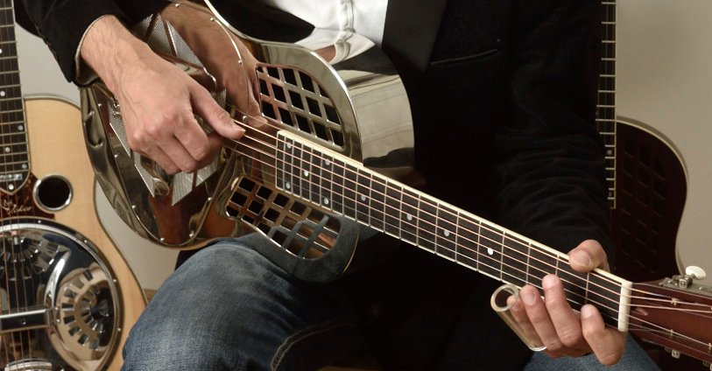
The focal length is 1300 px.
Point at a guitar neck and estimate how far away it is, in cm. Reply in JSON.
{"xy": [438, 225], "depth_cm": 143.2}
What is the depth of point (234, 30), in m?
1.569
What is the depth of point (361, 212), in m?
1.489
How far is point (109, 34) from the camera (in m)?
1.618
